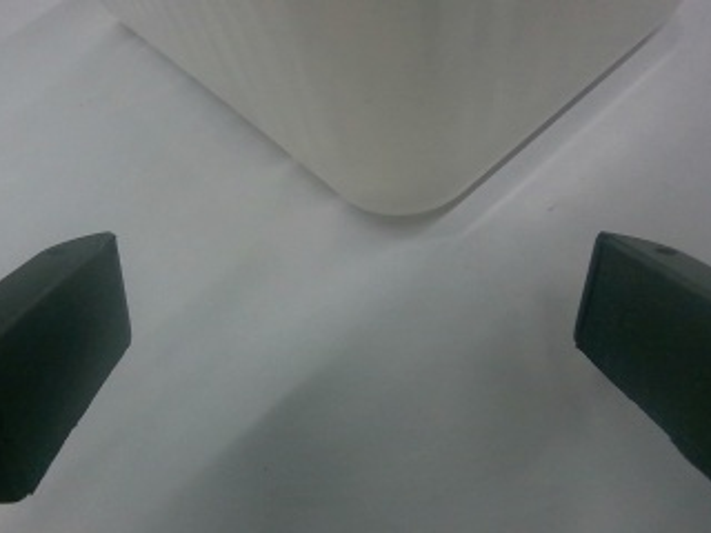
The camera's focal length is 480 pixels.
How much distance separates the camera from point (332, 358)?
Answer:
12.7 cm
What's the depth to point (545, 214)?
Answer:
14.0 cm
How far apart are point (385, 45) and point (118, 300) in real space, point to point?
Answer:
6.7 cm
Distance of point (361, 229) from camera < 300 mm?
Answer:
Yes
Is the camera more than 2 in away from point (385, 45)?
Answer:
Yes
